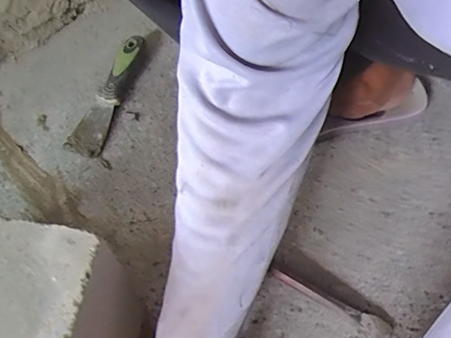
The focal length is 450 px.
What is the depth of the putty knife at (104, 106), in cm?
58.5
